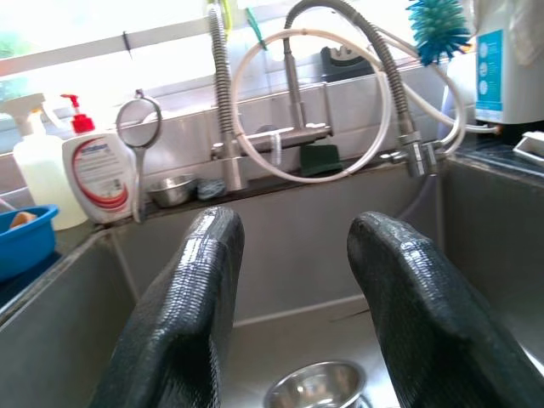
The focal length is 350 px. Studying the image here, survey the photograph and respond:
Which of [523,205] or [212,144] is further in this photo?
[212,144]

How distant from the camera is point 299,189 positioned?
502 millimetres

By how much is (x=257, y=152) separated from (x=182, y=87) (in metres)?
0.220

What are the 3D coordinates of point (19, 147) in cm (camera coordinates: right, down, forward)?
(-37.0, -7.7, 48.5)

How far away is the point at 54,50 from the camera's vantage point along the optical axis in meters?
0.499

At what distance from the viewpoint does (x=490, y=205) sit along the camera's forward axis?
0.410 meters

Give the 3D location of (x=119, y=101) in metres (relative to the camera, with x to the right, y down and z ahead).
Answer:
(-0.243, -0.154, 0.524)

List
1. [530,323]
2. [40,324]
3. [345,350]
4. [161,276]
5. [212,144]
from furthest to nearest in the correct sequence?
[212,144] → [345,350] → [530,323] → [40,324] → [161,276]

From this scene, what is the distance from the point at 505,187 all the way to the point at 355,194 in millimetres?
192

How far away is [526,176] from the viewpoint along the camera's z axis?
354 millimetres

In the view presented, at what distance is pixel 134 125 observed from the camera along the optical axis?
1.663 ft

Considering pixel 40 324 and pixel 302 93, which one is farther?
pixel 302 93

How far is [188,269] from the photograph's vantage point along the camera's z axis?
64 mm

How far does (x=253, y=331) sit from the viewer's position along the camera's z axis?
53.5 cm

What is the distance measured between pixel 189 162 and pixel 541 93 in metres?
0.486

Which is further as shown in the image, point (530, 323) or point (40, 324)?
point (530, 323)

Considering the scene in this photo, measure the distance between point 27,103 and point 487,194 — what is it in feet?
2.065

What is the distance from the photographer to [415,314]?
6.2 centimetres

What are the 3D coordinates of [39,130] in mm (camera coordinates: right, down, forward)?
(-343, -102, 488)

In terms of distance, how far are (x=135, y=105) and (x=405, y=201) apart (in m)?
0.437

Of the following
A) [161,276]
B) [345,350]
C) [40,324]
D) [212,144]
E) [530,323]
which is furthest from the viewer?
[212,144]

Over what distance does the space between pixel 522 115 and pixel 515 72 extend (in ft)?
0.178

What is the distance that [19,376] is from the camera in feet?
0.963
